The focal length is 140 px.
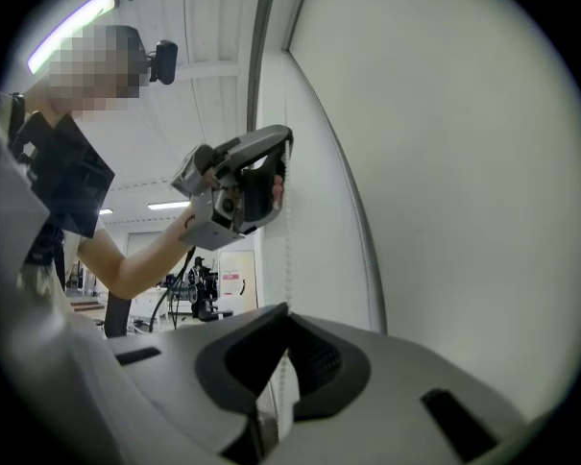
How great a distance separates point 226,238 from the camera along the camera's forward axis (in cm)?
17.9

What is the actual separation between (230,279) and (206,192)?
155.5cm

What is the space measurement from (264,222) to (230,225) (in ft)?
0.14

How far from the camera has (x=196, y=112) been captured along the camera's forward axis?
1160mm

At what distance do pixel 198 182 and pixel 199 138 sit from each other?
80.71 inches

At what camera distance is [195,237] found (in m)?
0.15

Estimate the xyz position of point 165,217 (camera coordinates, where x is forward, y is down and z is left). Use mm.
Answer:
(3246, -423, 3410)

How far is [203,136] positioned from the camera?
1.48 m

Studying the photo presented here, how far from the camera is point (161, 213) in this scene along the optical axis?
301.2 centimetres

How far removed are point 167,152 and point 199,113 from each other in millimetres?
827

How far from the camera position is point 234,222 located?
17.5 cm

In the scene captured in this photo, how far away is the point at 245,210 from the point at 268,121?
25.5 cm

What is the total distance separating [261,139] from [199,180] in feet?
0.29

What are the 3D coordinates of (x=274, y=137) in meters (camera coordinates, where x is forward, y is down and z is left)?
(0.151, -0.109, 0.019)

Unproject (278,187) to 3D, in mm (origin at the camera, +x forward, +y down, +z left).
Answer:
(186, -59, 15)

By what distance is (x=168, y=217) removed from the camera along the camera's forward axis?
3274 millimetres

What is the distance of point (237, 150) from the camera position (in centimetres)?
15.2

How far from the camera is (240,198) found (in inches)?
7.23
